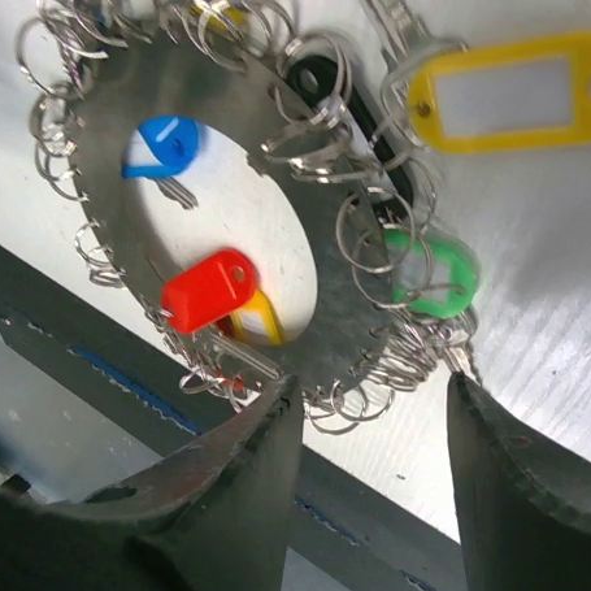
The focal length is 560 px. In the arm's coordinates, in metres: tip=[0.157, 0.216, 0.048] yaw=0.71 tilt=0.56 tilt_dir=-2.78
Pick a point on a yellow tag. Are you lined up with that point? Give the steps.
Yellow tag: at (533, 94)
Spot straight below the gripper: (422, 324)
Gap right in the image ~ 0.020 m
Gap up in the image ~ 0.069 m
Image right, in the arm's axes = (cos(yaw), sin(yaw)) = (cos(0.71), sin(0.71)) = (0.758, 0.652)
Image up, in the arm's axes = (-sin(yaw), cos(yaw)) = (-0.652, 0.758)
Move = gap right * image right + gap up * image up = 0.020 * (0.758, 0.652) + 0.069 * (-0.652, 0.758) = (-0.030, 0.065) m
Target = tip + move = (0.157, 0.216) + (-0.030, 0.065) = (0.127, 0.281) m
Length of the move = sqrt((-0.030)**2 + 0.065**2) = 0.072 m
Lined up (within 0.02 m)? 0.072 >= 0.02, so no
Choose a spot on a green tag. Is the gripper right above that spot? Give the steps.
Green tag: at (444, 301)
Spot straight below the gripper: (422, 324)
Gap right in the image ~ 0.006 m
Gap up in the image ~ 0.010 m
Image right, in the arm's axes = (cos(yaw), sin(yaw)) = (cos(0.71), sin(0.71)) = (0.758, 0.652)
Image up, in the arm's axes = (-sin(yaw), cos(yaw)) = (-0.652, 0.758)
Move = gap right * image right + gap up * image up = 0.006 * (0.758, 0.652) + 0.010 * (-0.652, 0.758) = (-0.002, 0.011) m
Target = tip + move = (0.157, 0.216) + (-0.002, 0.011) = (0.155, 0.227) m
Length of the move = sqrt((-0.002)**2 + 0.011**2) = 0.011 m
Lined up (within 0.02 m)? 0.011 < 0.02, so yes
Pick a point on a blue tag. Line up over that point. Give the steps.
Blue tag: at (161, 150)
Spot straight below the gripper: (422, 324)
Gap right in the image ~ -0.094 m
Gap up in the image ~ 0.036 m
Image right, in the arm's axes = (cos(yaw), sin(yaw)) = (cos(0.71), sin(0.71)) = (0.758, 0.652)
Image up, in the arm's axes = (-sin(yaw), cos(yaw)) = (-0.652, 0.758)
Move = gap right * image right + gap up * image up = -0.094 * (0.758, 0.652) + 0.036 * (-0.652, 0.758) = (-0.095, -0.034) m
Target = tip + move = (0.157, 0.216) + (-0.095, -0.034) = (0.062, 0.182) m
Length of the move = sqrt((-0.095)**2 + (-0.034)**2) = 0.101 m
Lined up to begin with (within 0.02 m)? 0.101 >= 0.02, so no
